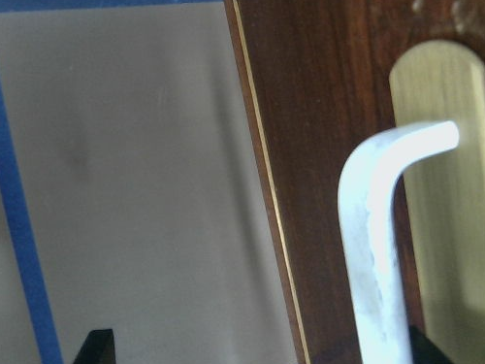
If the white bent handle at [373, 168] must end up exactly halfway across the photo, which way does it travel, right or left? Left.
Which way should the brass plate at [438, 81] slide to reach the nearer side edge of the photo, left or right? Right.
